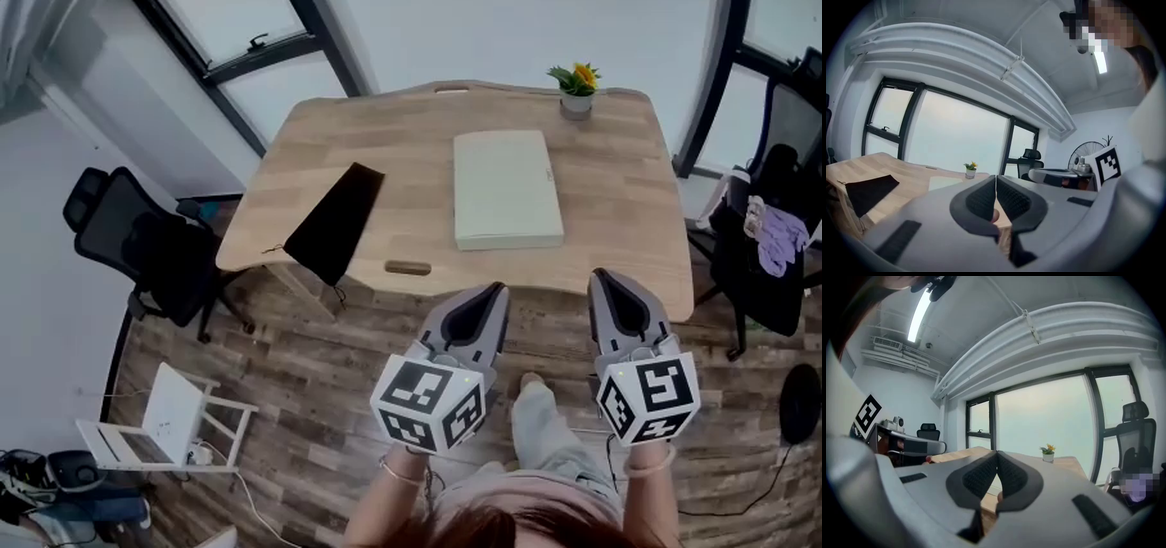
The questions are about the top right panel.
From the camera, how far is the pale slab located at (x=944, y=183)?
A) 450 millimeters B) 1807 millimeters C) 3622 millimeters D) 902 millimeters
A
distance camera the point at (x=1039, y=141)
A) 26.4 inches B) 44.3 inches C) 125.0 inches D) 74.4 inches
D
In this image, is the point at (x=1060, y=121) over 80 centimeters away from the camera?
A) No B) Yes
B
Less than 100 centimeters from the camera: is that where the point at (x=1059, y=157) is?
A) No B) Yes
A
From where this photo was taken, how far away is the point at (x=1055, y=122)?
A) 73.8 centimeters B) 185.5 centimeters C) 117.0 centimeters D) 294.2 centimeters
B
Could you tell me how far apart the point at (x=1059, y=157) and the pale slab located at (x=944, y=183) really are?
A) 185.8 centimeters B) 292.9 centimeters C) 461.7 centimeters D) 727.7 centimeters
B
